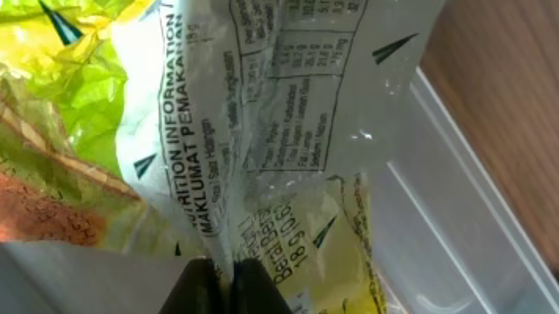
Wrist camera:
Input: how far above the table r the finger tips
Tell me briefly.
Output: I'd estimate 11.2 centimetres.
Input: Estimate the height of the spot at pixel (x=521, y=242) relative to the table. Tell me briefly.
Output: It's 0.0 centimetres up.
